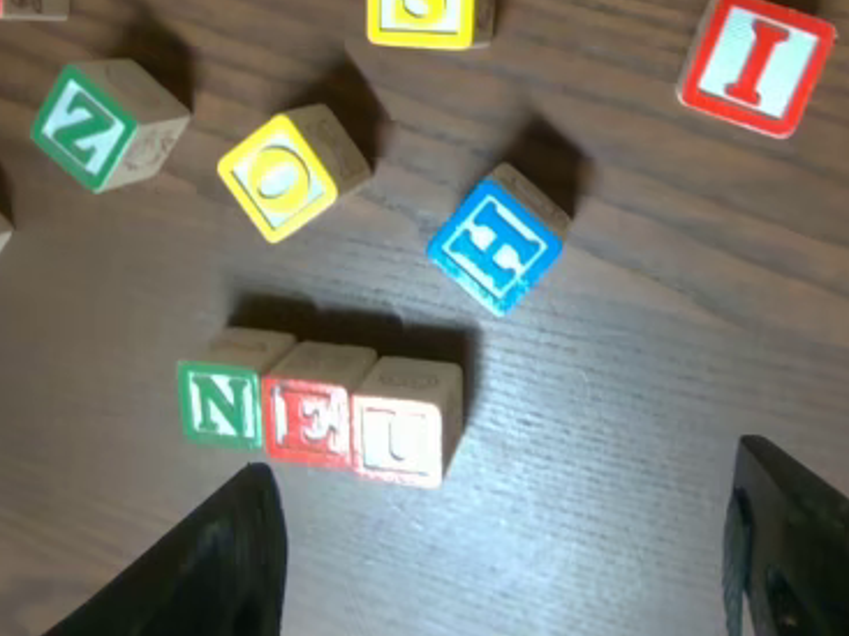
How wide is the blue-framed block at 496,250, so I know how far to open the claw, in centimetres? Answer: That'd be about 3.0 cm.
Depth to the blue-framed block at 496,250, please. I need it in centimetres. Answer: 21.6 cm from the camera.
